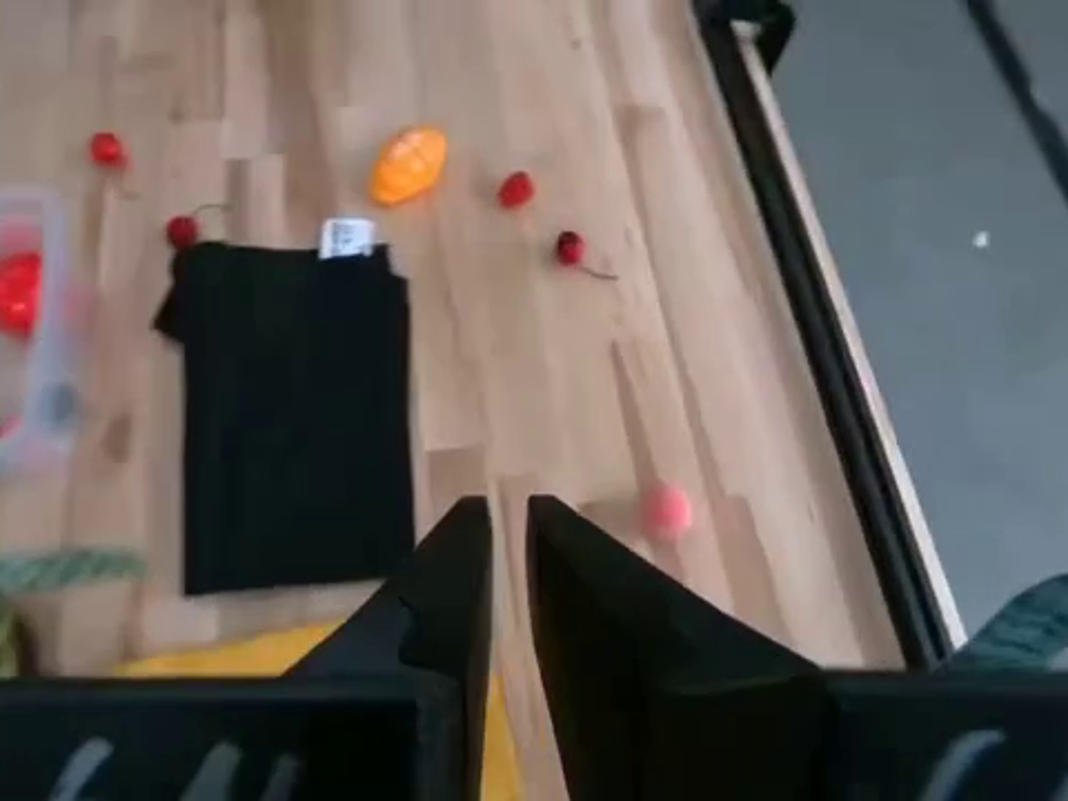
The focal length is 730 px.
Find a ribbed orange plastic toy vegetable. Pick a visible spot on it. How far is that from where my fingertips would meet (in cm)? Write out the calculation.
Where the fingertips would meet: pixel (516, 526), depth ≈ 10.9 cm
Ribbed orange plastic toy vegetable: pixel (412, 156), depth ≈ 52.7 cm
Forward = object depth − fingertip depth = 52.7 − 10.9 = 41.8 cm
Right of the fingertips ≈ -3.5 cm
Down from the fingertips ≈ -19.8 cm
Distance = √(forward² + right² + down²) = √(41.8² + (-3.5)² + (-19.8)²) = 46.4 cm
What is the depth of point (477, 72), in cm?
59.6
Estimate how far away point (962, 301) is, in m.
1.544
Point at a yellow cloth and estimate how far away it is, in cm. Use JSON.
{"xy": [263, 655], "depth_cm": 40.8}
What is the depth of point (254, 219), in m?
0.532
